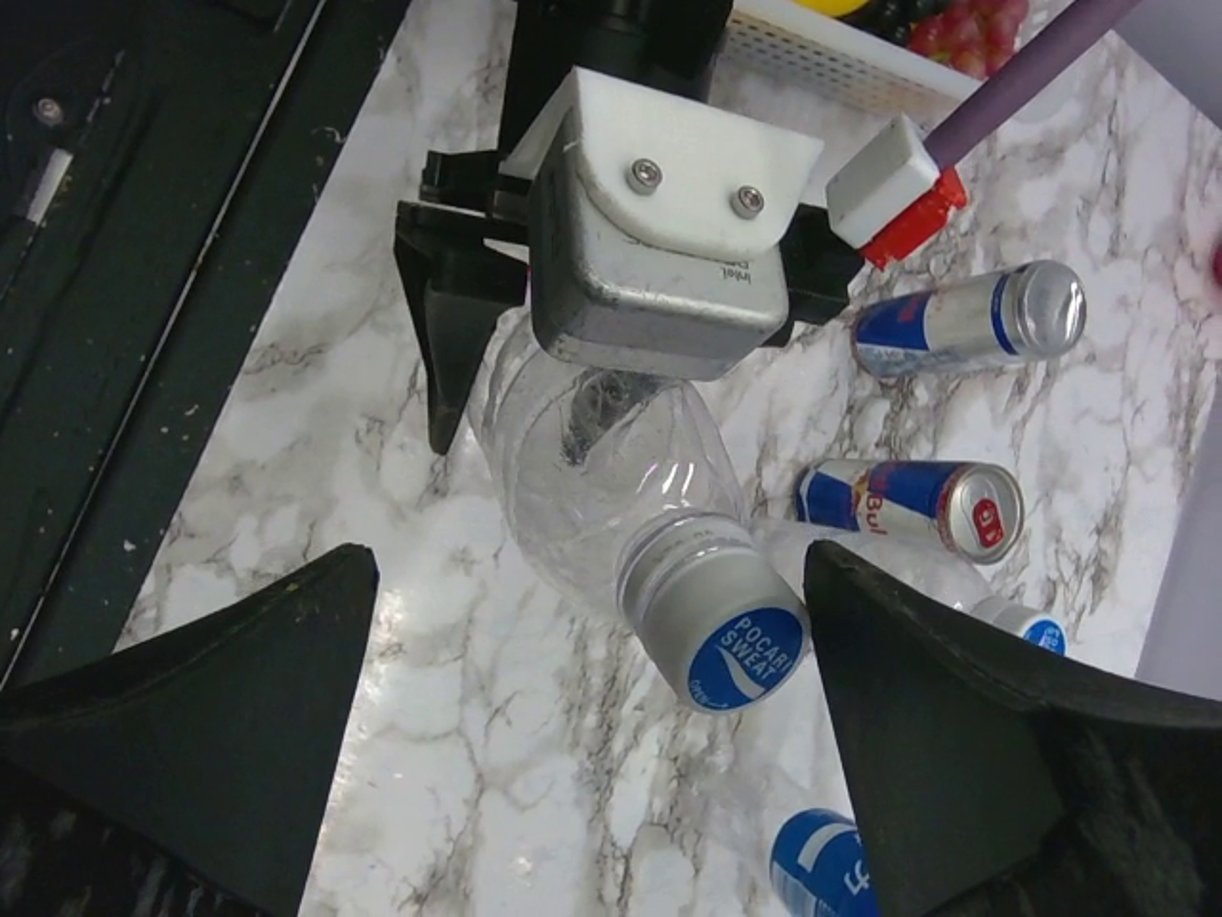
Q1. Give your best guess for how wide the bottle cap @ (722,629) is. (in cm)
A1. 2.8 cm

Q2. What distance separates the bottle cap @ (722,629) from the camera (cm)?
A2. 13.3 cm

